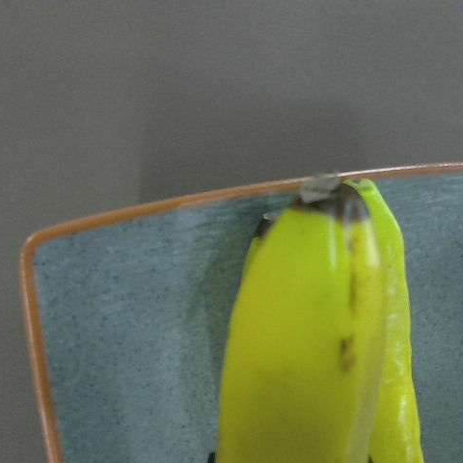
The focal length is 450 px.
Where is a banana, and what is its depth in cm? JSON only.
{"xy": [303, 362], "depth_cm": 10.3}
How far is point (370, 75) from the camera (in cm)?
25.6
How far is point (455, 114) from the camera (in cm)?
28.6
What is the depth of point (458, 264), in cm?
22.0
